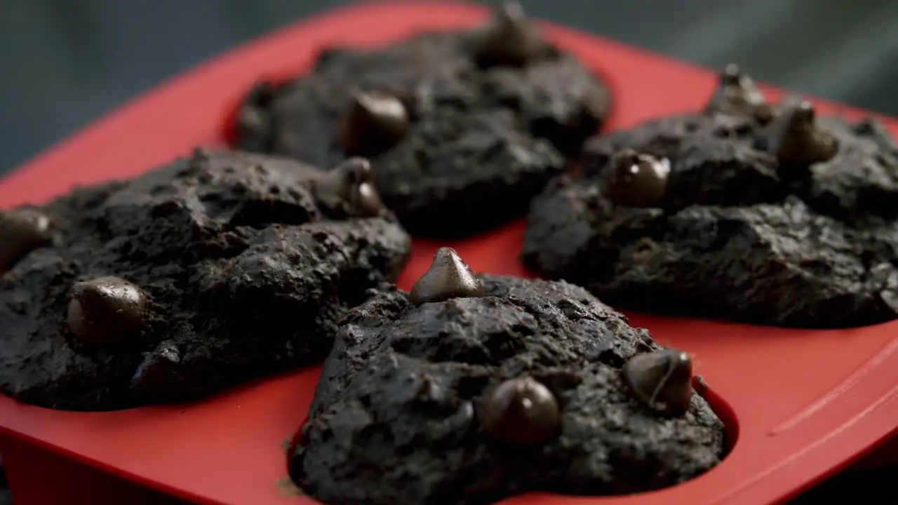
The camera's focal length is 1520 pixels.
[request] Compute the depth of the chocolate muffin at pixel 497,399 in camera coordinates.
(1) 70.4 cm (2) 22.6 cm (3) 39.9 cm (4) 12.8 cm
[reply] 2
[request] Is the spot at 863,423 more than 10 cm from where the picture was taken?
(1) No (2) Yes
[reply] 2
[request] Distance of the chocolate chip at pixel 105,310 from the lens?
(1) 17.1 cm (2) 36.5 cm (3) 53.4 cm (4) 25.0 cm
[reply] 4
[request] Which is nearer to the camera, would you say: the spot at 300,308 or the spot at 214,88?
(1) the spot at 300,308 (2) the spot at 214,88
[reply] 1
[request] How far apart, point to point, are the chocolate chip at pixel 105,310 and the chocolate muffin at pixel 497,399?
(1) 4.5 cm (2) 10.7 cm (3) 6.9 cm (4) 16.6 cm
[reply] 3
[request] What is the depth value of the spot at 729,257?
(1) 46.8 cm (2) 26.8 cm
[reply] 2
